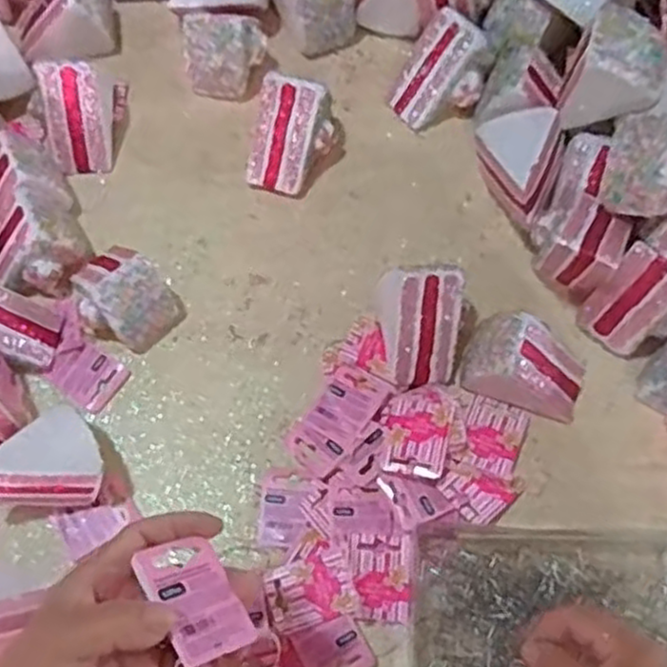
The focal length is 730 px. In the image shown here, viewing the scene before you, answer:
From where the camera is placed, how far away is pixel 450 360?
0.579 meters

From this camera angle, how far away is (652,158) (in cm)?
56.0

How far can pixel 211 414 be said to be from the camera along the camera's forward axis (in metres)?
0.584

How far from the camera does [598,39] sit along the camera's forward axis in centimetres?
58.5

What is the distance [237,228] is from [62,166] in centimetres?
16.7

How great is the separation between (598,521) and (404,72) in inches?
16.77

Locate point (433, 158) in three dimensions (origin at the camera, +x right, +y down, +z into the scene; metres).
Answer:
(0.088, -0.154, 0.690)

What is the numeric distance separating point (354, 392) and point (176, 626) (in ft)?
0.933

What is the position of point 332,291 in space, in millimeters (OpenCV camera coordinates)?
(-2, -33, 621)

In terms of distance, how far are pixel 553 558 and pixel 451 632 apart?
9.3cm

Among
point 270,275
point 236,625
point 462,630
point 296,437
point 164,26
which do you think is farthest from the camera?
point 164,26

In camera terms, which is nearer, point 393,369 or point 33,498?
point 33,498

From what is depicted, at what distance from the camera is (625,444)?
57.9cm

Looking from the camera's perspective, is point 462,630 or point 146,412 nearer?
point 462,630

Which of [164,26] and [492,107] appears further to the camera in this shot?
[164,26]

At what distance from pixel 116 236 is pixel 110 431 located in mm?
179

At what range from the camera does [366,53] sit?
0.740m

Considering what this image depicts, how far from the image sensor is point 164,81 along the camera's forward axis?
727 millimetres

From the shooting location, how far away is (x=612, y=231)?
22.81 inches

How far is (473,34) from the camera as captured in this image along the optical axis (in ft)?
2.161

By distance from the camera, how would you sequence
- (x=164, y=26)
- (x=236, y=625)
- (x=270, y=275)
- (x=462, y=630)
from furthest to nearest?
1. (x=164, y=26)
2. (x=270, y=275)
3. (x=462, y=630)
4. (x=236, y=625)

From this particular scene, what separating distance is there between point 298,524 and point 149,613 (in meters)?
0.241

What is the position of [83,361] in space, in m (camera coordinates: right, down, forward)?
(-0.206, 0.024, 0.591)
